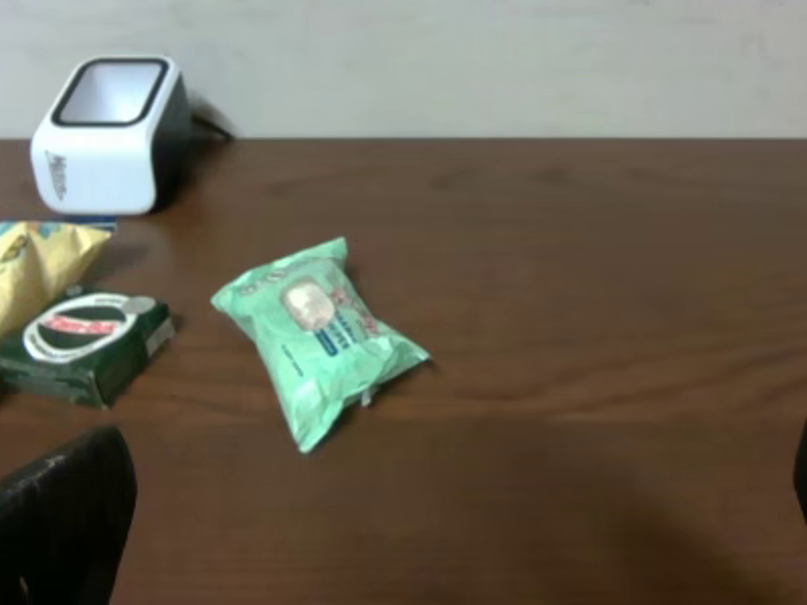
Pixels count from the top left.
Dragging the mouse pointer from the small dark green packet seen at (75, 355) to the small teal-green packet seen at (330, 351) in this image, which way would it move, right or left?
right
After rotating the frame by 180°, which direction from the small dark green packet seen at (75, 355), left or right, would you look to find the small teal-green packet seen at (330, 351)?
left
